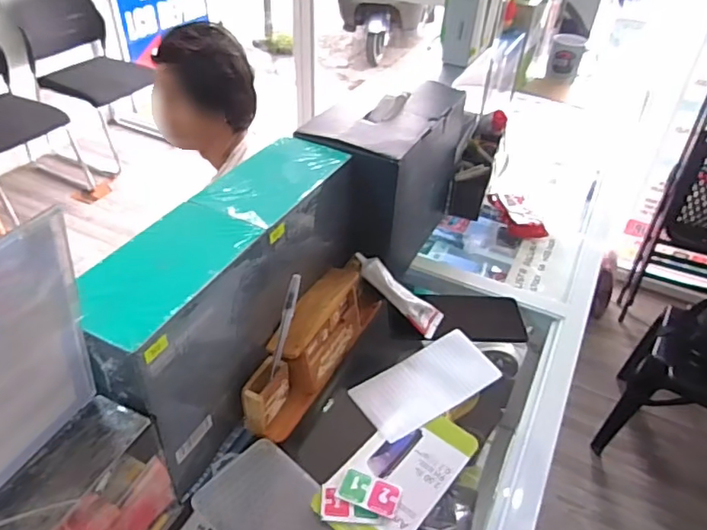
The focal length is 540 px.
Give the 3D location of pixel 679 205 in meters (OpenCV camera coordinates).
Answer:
(1.248, -0.226, 2.083)

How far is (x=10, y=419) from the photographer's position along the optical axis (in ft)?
1.071

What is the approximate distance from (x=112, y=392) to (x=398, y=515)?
0.864 feet

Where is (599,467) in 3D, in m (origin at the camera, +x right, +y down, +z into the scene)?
(0.757, 0.624, 1.670)

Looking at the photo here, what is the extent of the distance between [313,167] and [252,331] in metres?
0.183

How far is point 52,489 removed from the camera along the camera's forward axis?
1.147ft

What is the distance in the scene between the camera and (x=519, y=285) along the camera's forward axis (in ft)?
2.475

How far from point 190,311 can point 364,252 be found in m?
0.283

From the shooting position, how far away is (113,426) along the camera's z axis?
0.387 m

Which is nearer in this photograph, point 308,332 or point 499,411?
point 308,332

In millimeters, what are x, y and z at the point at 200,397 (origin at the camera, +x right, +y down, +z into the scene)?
(-132, 115, 472)

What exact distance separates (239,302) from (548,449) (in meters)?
0.336

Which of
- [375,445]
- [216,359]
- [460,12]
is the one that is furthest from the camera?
[460,12]

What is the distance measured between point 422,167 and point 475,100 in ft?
1.169

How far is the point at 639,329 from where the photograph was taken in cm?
207.4

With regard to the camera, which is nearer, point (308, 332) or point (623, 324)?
point (308, 332)

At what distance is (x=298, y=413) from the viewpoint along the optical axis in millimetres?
563

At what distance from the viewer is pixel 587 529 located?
149.6 centimetres

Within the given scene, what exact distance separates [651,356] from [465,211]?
3.371 ft

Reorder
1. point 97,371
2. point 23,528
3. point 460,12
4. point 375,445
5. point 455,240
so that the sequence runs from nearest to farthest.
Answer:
1. point 23,528
2. point 97,371
3. point 375,445
4. point 460,12
5. point 455,240

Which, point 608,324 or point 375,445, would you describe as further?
point 608,324

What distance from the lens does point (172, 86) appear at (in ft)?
3.633

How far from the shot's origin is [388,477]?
511 millimetres
